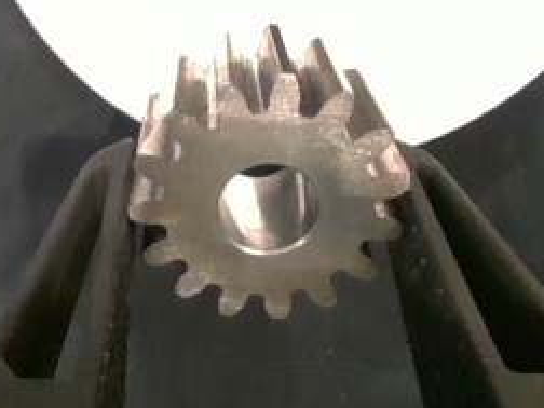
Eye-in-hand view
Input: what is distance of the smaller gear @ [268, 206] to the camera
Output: about 111 mm
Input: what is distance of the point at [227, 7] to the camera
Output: about 147 mm
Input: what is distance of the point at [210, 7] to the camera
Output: about 147 mm
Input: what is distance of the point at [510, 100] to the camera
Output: about 160 mm
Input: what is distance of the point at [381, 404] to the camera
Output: about 192 mm
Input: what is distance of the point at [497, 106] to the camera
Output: about 161 mm
